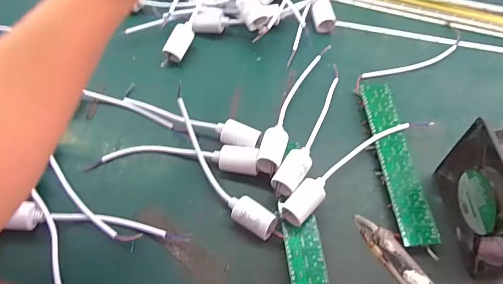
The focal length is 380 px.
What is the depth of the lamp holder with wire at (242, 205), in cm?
41.8
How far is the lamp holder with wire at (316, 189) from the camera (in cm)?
41.8
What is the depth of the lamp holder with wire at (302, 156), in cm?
44.7
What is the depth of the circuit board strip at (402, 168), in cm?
43.8
